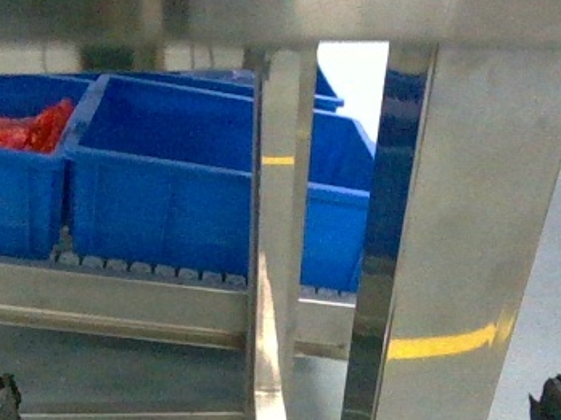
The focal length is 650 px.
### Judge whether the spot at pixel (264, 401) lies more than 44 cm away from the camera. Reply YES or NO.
YES.

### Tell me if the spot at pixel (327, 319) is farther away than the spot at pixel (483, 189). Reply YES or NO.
YES.

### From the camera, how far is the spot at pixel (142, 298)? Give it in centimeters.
Approximately 89.5 cm.

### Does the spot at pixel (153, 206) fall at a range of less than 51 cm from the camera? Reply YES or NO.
NO.

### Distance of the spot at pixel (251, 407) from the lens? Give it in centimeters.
Approximately 84.6 cm.

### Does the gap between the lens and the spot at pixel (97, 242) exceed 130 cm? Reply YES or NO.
NO.

